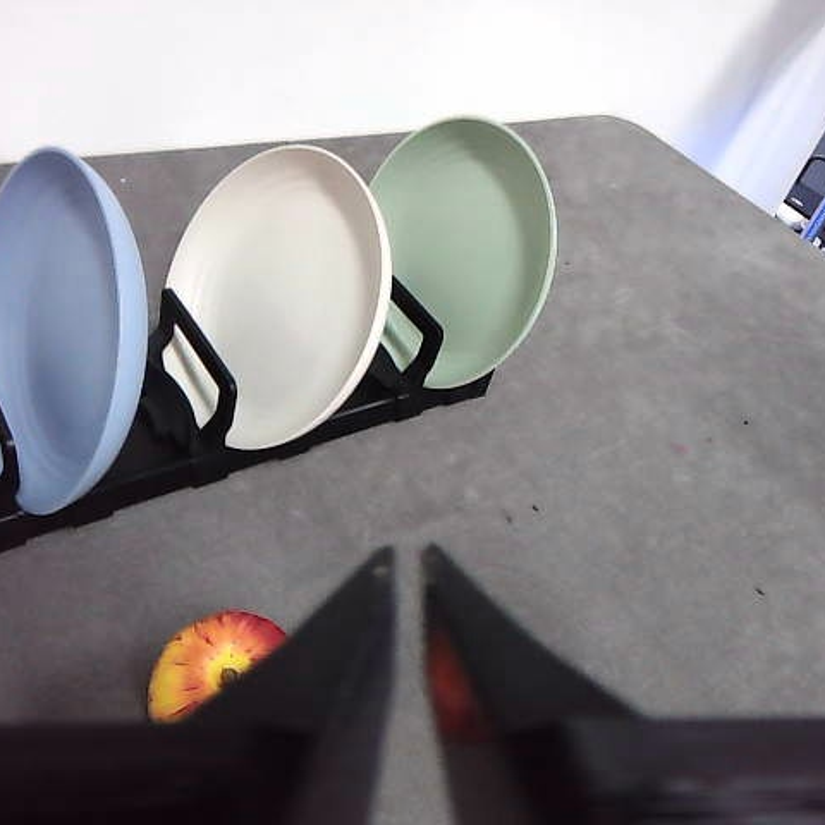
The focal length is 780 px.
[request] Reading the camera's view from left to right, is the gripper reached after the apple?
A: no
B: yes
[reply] B
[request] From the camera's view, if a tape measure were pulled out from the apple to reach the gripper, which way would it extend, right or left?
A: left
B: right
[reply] B
